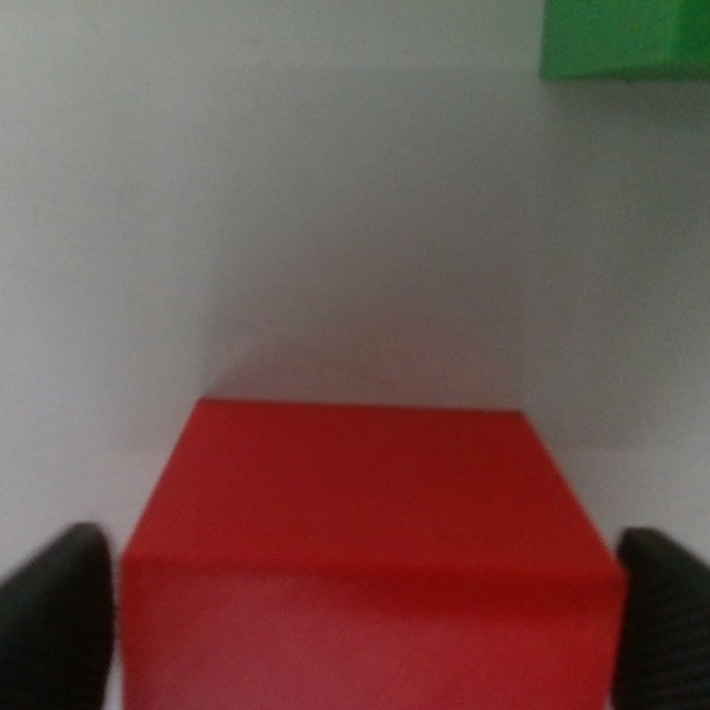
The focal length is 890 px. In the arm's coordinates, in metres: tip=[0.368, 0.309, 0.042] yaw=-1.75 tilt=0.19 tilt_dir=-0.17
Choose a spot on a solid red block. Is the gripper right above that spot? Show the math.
Solid red block: at (371, 568)
Where the gripper would land: (353, 600)
Gap right in the picture ~ 0.000 m
Gap up in the picture ~ 0.016 m
Picture right, in the arm's axes = (cos(yaw), sin(yaw)) = (cos(-1.75), sin(-1.75)) = (-0.178, -0.984)
Picture up, in the arm's axes = (-sin(yaw), cos(yaw)) = (0.984, -0.178)
Move = gap right * picture right + gap up * picture up = 0.000 * (-0.178, -0.984) + 0.016 * (0.984, -0.178) = (0.016, -0.003) m
New position = tip + move = (0.368, 0.309) + (0.016, -0.003) = (0.384, 0.306) m
Length of the move = sqrt(0.016**2 + (-0.003)**2) = 0.016 m
Lined up (within 0.02 m)? 0.016 < 0.02, so yes
